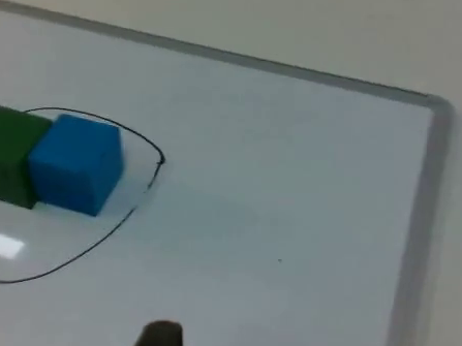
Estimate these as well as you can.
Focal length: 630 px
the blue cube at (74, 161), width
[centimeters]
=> Approximately 7 centimeters
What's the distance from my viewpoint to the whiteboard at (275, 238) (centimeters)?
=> Approximately 47 centimeters
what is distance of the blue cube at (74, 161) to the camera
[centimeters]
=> Approximately 44 centimeters
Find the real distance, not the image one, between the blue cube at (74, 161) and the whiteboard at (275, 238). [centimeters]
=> Approximately 16 centimeters
